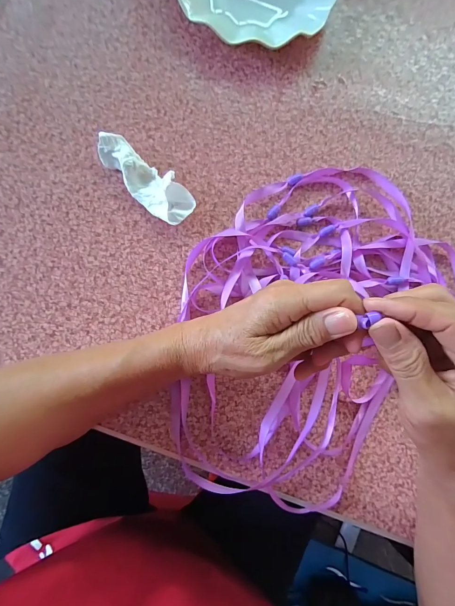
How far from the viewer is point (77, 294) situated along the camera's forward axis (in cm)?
30.2

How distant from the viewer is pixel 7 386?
227mm

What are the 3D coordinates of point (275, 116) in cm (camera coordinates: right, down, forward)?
(5.2, -20.1, 33.9)

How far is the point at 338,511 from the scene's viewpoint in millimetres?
288

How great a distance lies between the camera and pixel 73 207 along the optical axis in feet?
1.02

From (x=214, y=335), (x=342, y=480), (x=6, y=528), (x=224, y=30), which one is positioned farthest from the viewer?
(x=6, y=528)

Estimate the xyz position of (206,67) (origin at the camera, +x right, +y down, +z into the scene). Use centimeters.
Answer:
(-2.2, -25.2, 33.9)

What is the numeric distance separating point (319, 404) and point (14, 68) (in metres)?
0.44

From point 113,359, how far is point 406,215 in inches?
12.49

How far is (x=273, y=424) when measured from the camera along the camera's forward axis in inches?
11.43

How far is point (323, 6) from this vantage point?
0.34m

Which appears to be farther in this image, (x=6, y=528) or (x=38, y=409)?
(x=6, y=528)

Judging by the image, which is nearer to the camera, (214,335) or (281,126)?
(214,335)

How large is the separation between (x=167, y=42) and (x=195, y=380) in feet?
1.17

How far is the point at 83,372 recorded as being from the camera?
0.766 ft

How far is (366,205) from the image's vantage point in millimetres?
333

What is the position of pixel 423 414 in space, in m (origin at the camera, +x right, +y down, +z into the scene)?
(0.117, 0.067, 0.181)

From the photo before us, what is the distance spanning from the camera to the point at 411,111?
349mm

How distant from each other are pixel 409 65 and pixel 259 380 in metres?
0.39

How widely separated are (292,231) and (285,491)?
0.827 ft

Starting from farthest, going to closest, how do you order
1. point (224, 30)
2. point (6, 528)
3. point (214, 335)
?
point (6, 528) > point (224, 30) > point (214, 335)

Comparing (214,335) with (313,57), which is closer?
(214,335)

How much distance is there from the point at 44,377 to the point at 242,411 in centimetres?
16.9
